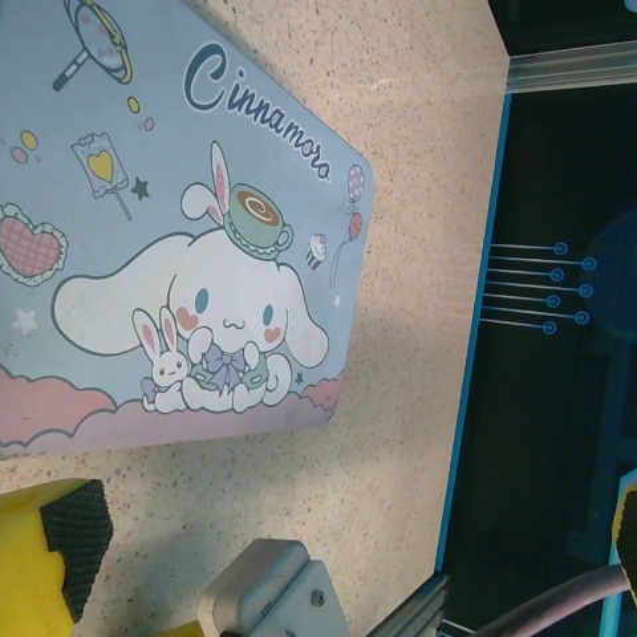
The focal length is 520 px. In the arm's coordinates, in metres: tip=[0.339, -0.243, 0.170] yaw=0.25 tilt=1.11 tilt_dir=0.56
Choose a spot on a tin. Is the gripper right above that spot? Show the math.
Tin: pixel (165, 199)
Spot straight below the gripper: (72, 420)
Error right in the picture ≈ 0.034 m
Error up in the picture ≈ 0.056 m
Picture right, in the arm's axes = (cos(yaw), sin(yaw)) = (cos(0.25), sin(0.25)) = (0.969, 0.247)
Picture up, in the arm's axes = (-sin(yaw), cos(yaw)) = (-0.247, 0.969)
Move = error right · picture right + error up · picture up = 0.034 · (0.969, 0.247) + 0.056 · (-0.247, 0.969) = (0.019, 0.063) m
Goal = tip + move = (0.339, -0.243) + (0.019, 0.063) = (0.358, -0.180) m
Length of the move = √(0.019² + 0.063²) = 0.066 m
Lined up (within 0.02 m)? 0.066 ≥ 0.02, so no
